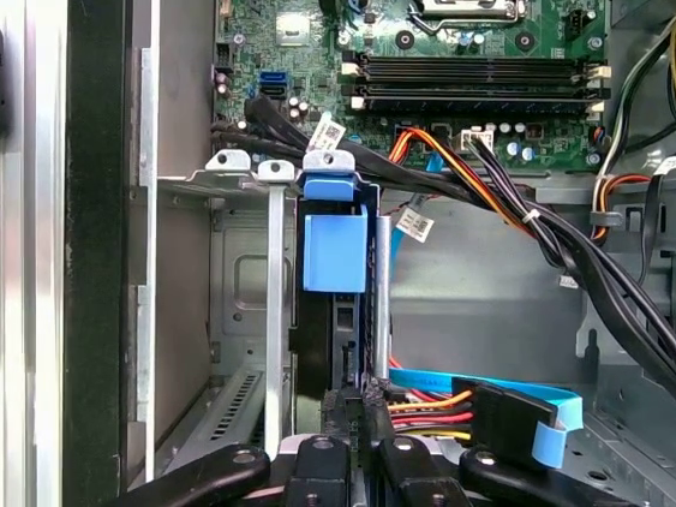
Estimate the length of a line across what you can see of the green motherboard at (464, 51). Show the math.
Physical size ≈ 23.6 cm
Opposite edges: (231, 51), (604, 51)
Apparent size = 604 - 231 = 373 px
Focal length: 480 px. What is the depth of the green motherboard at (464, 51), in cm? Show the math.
Depth = focal length * physical size / apparent size = 480 * 23.6 / 373 = 30.4 cm
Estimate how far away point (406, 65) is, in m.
0.29
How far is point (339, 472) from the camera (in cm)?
9.4
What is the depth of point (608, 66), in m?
0.28
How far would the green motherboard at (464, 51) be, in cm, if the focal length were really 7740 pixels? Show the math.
Depth = focal length * physical size / apparent size = 7740 * 23.6 / 373 = 489.7 cm
